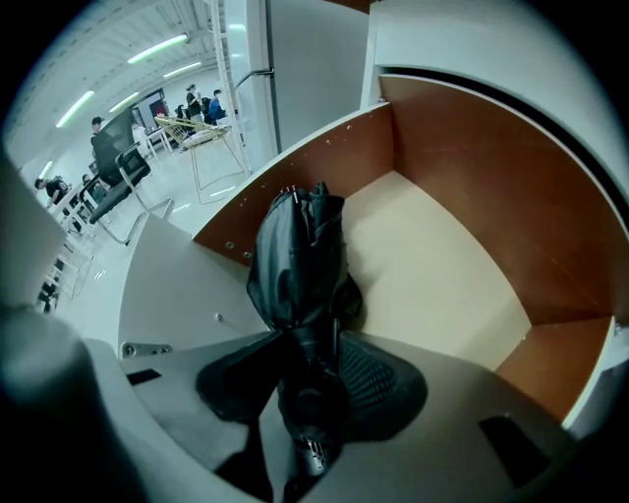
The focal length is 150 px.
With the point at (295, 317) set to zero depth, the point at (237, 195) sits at 34 millimetres.
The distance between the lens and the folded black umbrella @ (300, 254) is 98 millimetres.
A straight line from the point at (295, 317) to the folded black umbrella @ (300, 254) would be 44 millimetres long.
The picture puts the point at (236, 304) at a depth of 153 millimetres.
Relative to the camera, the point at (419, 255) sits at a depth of 135 millimetres.
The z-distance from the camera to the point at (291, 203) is 103 millimetres.
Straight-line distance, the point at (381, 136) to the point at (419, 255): 143 millimetres.
